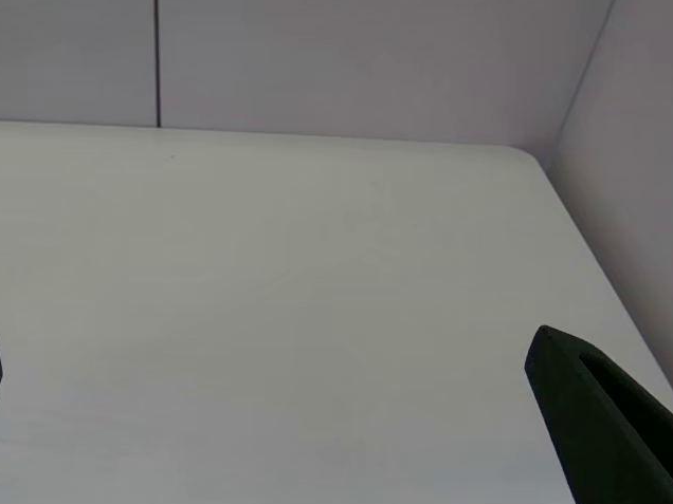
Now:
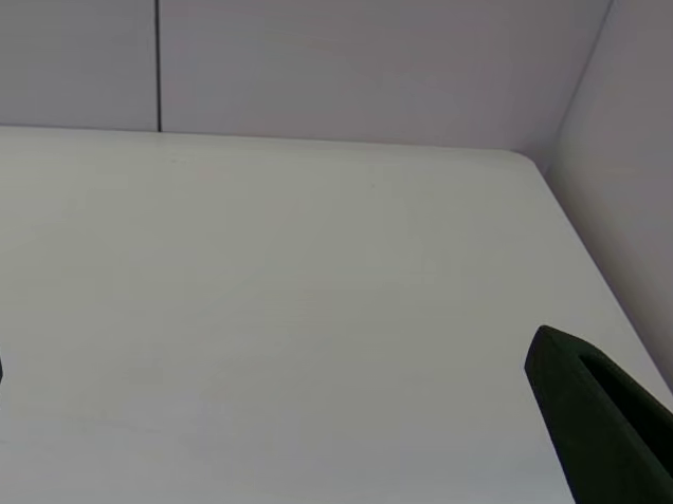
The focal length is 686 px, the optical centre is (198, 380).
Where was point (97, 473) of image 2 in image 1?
[95, 473]
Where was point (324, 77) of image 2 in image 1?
[324, 73]
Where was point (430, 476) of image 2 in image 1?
[430, 475]
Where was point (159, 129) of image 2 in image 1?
[158, 125]
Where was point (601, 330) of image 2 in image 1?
[602, 328]
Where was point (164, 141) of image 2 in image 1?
[164, 136]
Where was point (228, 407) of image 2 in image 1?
[227, 406]
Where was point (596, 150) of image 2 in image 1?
[598, 147]
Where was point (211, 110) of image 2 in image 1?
[210, 106]
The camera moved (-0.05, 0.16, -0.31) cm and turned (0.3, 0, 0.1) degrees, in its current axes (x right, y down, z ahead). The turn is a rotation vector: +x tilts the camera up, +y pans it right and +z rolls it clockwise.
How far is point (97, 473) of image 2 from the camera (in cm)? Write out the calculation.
Match in image 1: (95, 473)
Lens distortion: small
Without the rotation = (95, 473) rotated by (-0.3, 0, -0.1) degrees = (95, 477)
Disparity in y = 477 - 473 = 4 px, too small to triangulate
Depth by eye ~ 38.6 cm
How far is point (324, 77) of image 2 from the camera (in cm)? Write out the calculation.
Match in image 1: (324, 73)
Lens distortion: small
Without the rotation = (324, 73) rotated by (-0.3, 0, -0.1) degrees = (323, 77)
Disparity in x = 323 - 324 = -1 px, too small to triangulate
Depth by eye ~ 66.3 cm
